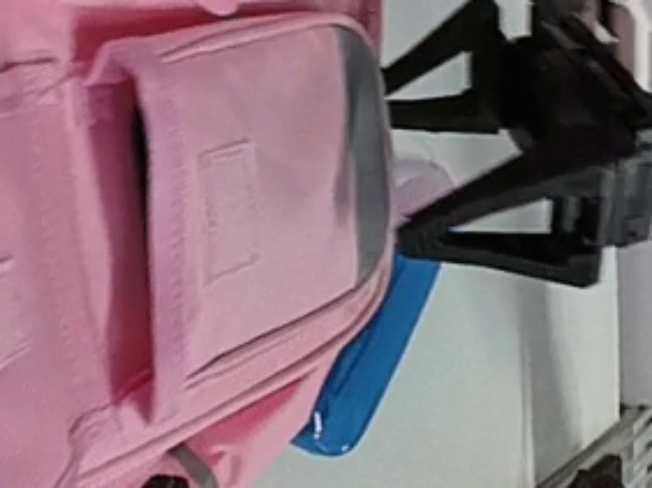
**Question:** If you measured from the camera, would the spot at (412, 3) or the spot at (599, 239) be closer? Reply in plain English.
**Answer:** The spot at (599, 239).

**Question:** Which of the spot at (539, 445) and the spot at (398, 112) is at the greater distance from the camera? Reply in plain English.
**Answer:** The spot at (539, 445) is farther.

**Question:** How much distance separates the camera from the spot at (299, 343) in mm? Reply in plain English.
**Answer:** Somewhere near 295 mm.

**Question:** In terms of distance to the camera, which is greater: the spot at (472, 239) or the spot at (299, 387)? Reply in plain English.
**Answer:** The spot at (299, 387) is further away.

